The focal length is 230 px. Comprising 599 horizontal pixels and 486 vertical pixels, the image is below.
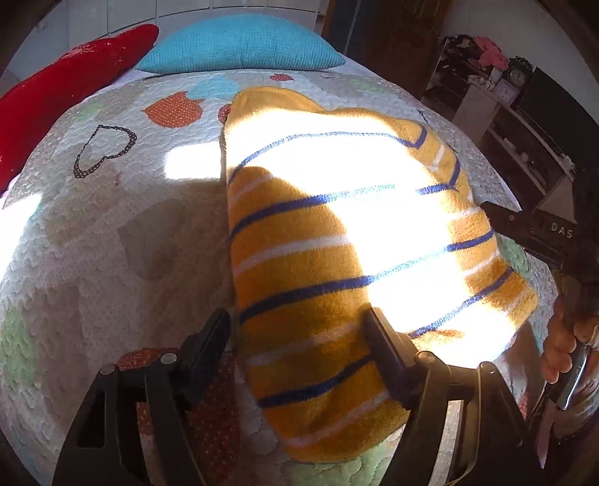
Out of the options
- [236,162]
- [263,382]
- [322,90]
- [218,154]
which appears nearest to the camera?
[263,382]

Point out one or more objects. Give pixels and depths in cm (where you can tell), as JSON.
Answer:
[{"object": "red pillow", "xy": [67, 82]}, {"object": "teal pillow", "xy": [240, 45]}, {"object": "quilted bedspread", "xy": [112, 232], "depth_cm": 14.8}, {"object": "yellow knitted sweater", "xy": [337, 239], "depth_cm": 10.5}]

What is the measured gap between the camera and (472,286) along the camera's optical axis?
0.117m

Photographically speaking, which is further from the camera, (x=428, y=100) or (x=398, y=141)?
(x=428, y=100)

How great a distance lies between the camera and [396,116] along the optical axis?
321 mm

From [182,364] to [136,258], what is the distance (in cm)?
11.3

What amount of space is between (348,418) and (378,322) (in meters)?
0.043

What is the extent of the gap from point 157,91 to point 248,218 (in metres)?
0.377

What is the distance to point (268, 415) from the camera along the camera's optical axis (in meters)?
0.085

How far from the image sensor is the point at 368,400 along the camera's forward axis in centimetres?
7.6

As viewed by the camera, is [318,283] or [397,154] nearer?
[318,283]

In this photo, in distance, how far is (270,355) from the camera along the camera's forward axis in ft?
0.299

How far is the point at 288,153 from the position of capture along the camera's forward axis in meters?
0.123

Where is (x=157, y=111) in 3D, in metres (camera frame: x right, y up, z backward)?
(-0.207, 0.208, -0.250)

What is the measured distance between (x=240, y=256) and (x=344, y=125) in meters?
0.114

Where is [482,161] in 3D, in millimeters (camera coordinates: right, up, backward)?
(359, 173, -313)

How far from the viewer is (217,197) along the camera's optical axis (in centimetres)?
17.9

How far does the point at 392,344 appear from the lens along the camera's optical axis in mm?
78
